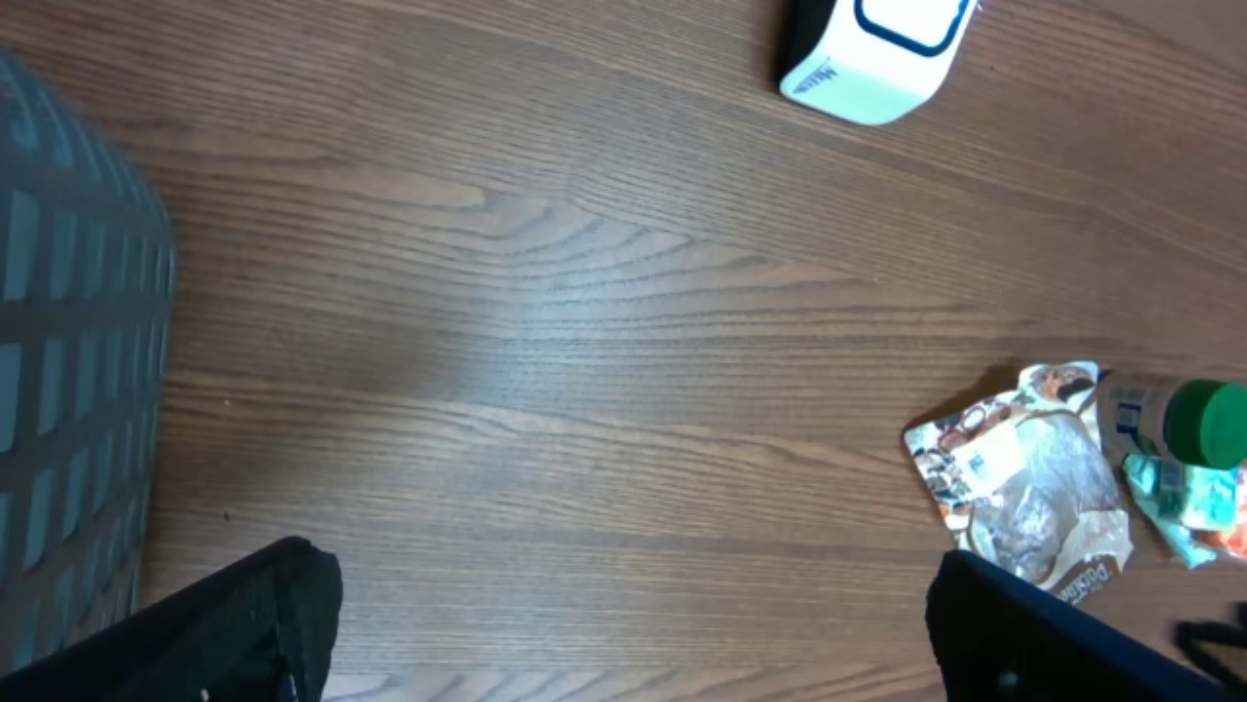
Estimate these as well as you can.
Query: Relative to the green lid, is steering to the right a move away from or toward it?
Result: Toward
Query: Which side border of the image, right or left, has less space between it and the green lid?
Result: Right
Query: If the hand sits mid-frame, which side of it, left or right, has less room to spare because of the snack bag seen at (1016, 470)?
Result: Right
